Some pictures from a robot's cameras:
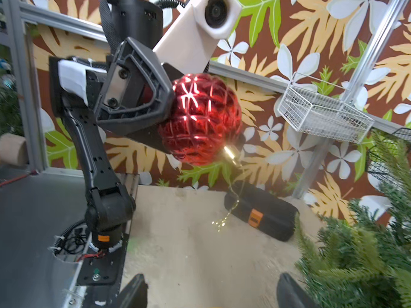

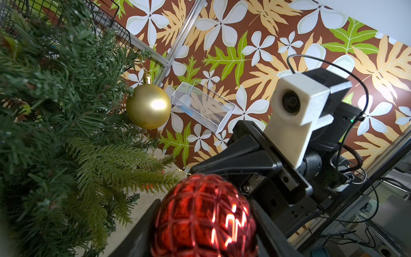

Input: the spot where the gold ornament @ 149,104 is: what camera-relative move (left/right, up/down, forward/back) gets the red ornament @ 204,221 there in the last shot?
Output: 0.069 metres to the left / 0.063 metres up / 0.118 metres forward.
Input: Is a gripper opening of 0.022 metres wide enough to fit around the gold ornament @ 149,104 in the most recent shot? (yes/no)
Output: No.
